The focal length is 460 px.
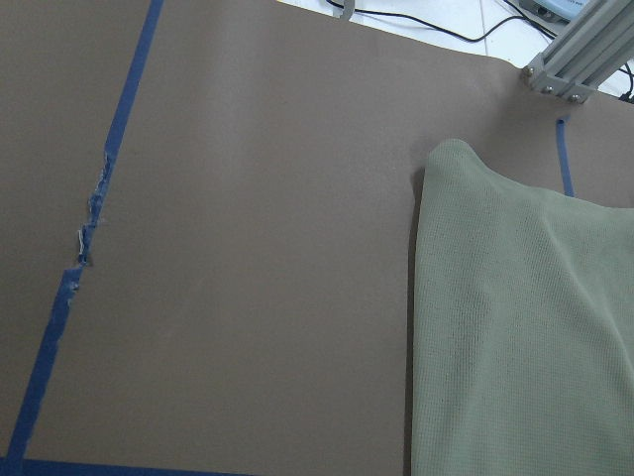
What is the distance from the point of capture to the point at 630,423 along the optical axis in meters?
0.348

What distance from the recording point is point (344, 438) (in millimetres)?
294

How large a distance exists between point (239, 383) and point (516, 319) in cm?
21.8

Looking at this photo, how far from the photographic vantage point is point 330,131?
15.29 inches

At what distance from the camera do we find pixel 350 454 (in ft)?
0.956

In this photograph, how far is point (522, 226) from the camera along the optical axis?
39.7cm

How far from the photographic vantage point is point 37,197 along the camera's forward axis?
0.991ft

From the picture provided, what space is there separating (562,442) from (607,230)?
199 millimetres

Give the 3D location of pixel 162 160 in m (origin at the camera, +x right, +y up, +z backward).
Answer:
(-0.113, 0.059, -0.337)

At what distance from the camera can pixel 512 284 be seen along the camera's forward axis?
14.64 inches

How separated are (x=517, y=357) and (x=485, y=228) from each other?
0.346ft

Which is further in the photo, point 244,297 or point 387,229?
point 387,229

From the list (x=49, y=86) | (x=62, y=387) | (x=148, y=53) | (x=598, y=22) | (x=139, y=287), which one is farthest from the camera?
(x=598, y=22)

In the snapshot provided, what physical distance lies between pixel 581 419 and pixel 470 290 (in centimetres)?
12.3

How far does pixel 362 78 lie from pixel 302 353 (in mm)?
256

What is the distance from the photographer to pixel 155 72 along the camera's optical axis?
36.4 centimetres

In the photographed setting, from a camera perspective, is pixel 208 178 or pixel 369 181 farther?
pixel 369 181

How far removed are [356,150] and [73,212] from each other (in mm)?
218

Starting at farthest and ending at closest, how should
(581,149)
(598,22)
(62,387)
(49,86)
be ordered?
1. (581,149)
2. (598,22)
3. (49,86)
4. (62,387)

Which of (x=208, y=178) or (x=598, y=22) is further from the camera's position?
(x=598, y=22)

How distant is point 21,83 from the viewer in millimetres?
330

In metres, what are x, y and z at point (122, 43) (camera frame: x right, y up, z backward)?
(-0.156, 0.158, -0.367)

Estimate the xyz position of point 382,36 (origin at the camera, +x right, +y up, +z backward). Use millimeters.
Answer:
(64, 200, -451)
